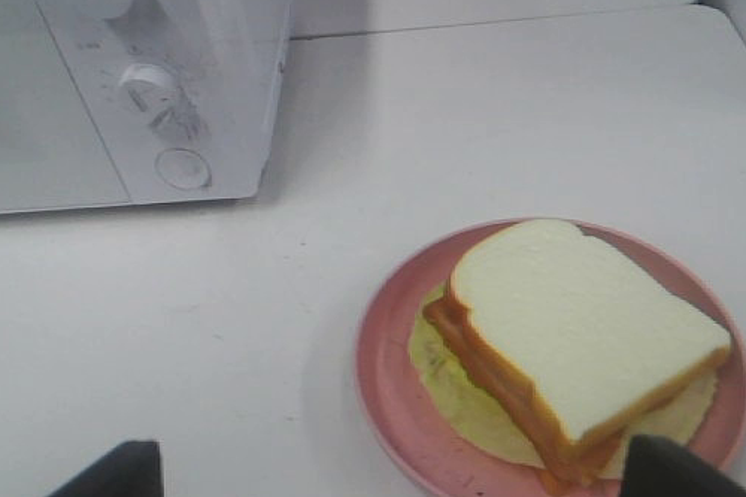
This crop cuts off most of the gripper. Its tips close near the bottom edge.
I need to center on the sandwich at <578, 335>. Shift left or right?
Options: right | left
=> right
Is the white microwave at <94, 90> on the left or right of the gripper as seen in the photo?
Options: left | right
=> left
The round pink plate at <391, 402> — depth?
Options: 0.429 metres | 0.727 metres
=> 0.429 metres
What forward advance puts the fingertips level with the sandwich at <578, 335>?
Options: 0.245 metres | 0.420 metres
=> 0.245 metres
